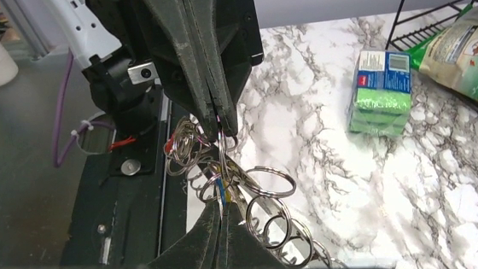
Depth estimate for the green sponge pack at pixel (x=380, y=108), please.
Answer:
The depth is 45.6 centimeters.
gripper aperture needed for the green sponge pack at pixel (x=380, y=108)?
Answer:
7.5 centimeters or so.
